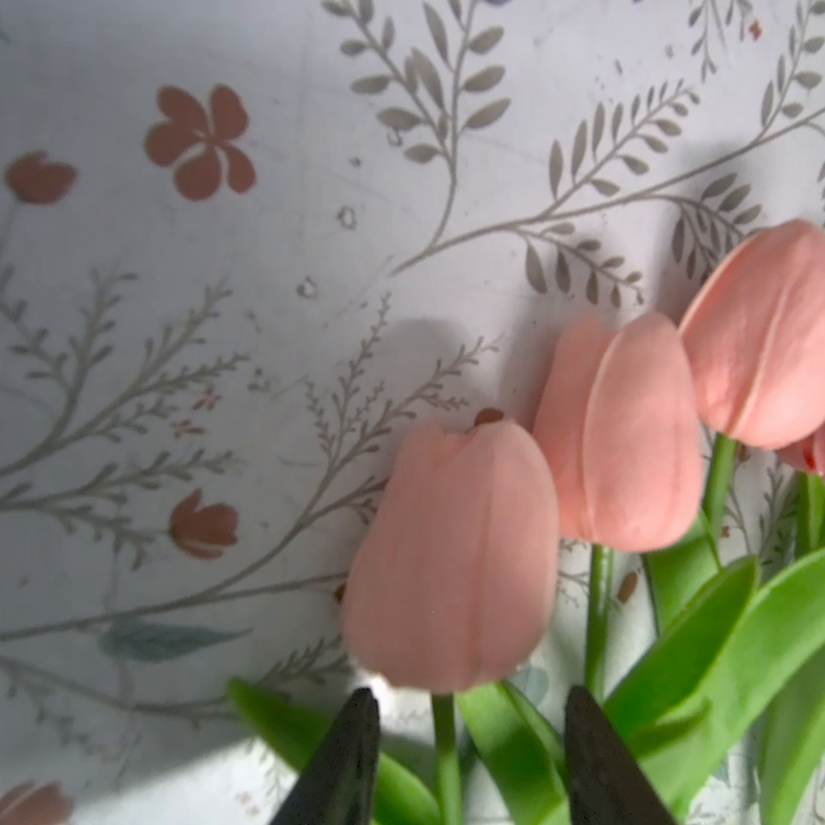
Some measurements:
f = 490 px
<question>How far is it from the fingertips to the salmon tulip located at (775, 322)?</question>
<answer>It's 9.1 centimetres.</answer>
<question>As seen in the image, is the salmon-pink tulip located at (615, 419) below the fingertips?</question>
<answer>No.</answer>
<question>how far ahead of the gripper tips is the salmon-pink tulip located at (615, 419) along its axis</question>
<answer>1.4 centimetres in the pointing direction.</answer>
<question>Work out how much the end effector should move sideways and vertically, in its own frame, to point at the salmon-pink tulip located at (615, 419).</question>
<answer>Shift 2.5 centimetres to the right and 5.2 centimetres up.</answer>
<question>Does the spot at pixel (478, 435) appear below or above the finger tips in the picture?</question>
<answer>In the picture, the spot at pixel (478, 435) is above the finger tips.</answer>
